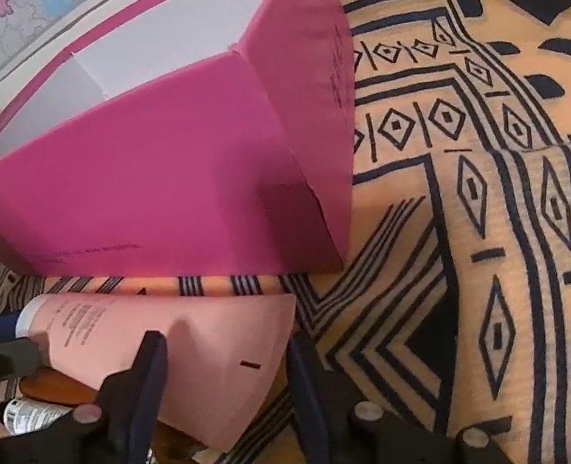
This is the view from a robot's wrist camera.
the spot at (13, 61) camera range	42 centimeters
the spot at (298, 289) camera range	16 centimeters
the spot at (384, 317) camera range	14 centimeters
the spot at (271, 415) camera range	13 centimeters
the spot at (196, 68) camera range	9 centimeters
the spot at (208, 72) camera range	9 centimeters
